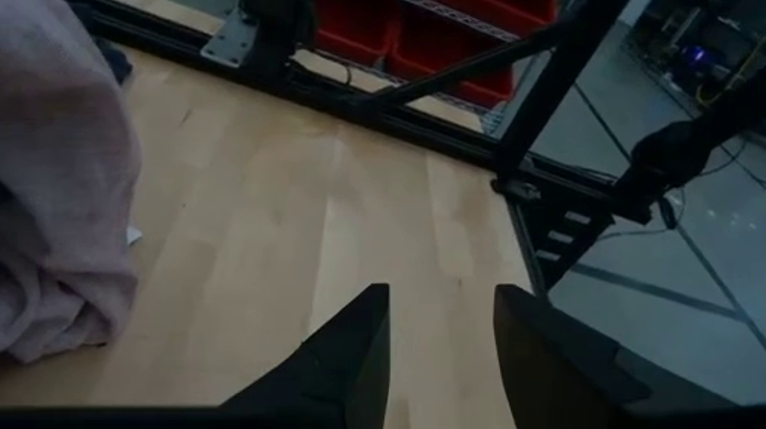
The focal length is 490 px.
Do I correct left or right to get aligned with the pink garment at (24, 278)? The lateral correction needed for the pink garment at (24, 278) is to the left.
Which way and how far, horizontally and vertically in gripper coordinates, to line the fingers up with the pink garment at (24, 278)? The sideways and vertical offset from the gripper's axis to the pink garment at (24, 278) is 19.9 centimetres left and 5.3 centimetres down.
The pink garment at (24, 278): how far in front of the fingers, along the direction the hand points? The remaining forward travel before the fingers are even with the pink garment at (24, 278) is 12.0 centimetres.
